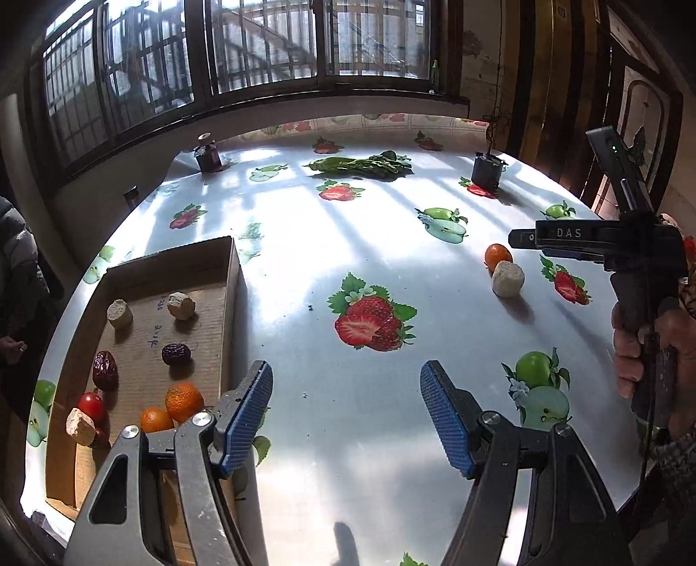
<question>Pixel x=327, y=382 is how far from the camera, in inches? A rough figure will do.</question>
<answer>8 in</answer>
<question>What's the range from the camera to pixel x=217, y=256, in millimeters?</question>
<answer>278 mm</answer>
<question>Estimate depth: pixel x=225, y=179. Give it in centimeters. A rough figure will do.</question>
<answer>49 cm</answer>
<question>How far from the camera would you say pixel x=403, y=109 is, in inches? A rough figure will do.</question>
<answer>43 in</answer>
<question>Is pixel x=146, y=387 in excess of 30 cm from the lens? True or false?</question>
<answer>false</answer>
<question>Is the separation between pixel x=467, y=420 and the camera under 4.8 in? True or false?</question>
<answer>true</answer>
